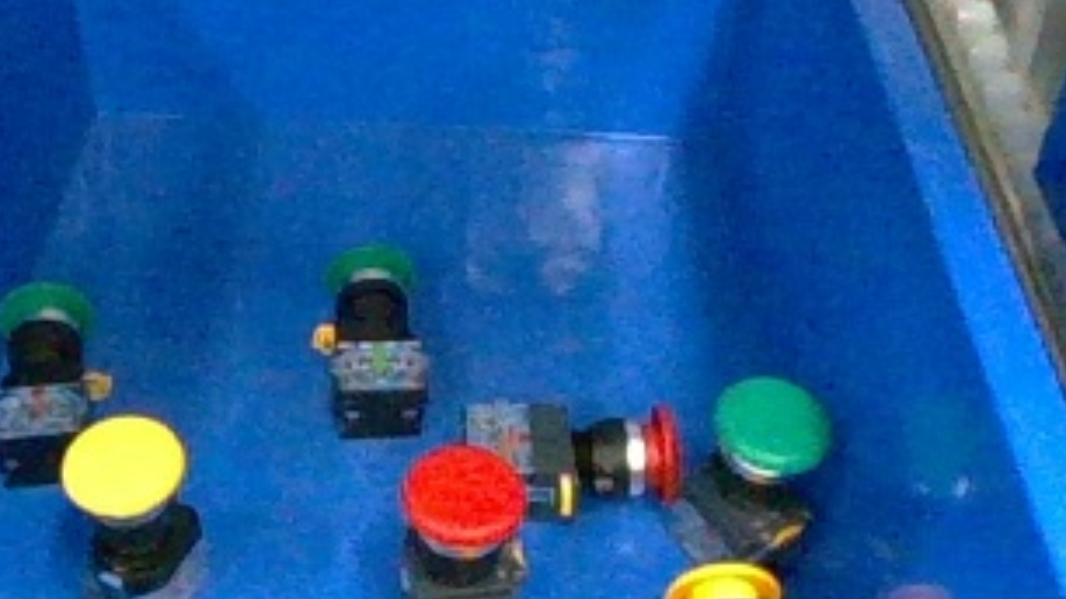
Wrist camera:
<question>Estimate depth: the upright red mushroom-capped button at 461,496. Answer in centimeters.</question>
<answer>43.8 centimeters.</answer>
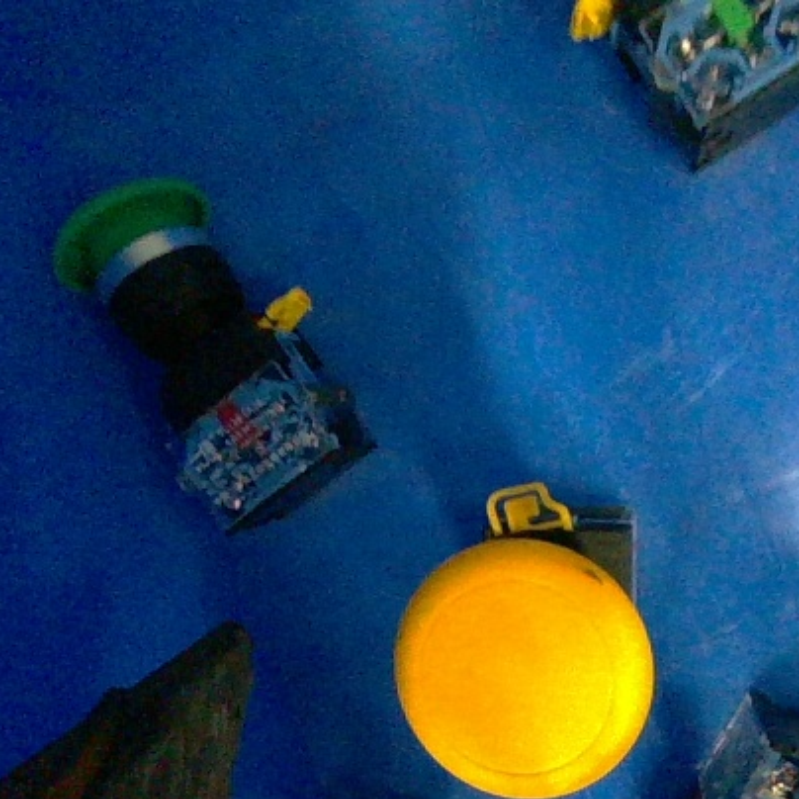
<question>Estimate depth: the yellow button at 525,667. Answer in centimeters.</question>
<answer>10.8 centimeters.</answer>
